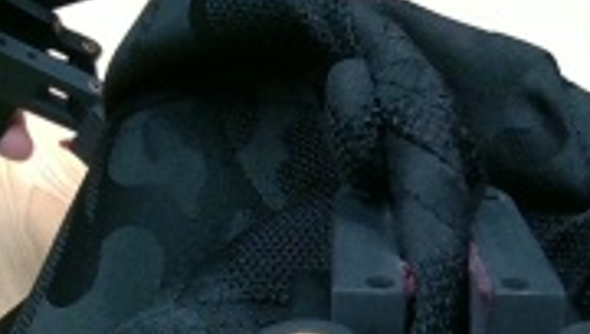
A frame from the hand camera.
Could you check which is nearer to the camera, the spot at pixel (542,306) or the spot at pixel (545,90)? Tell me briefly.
The spot at pixel (542,306).
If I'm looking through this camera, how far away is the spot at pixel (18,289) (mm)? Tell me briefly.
Depth: 339 mm.
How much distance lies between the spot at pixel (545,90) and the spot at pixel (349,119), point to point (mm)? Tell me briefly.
Somewhere around 47 mm.
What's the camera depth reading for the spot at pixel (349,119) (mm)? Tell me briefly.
The spot at pixel (349,119) sits about 99 mm away.
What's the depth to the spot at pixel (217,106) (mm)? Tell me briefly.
Around 128 mm.
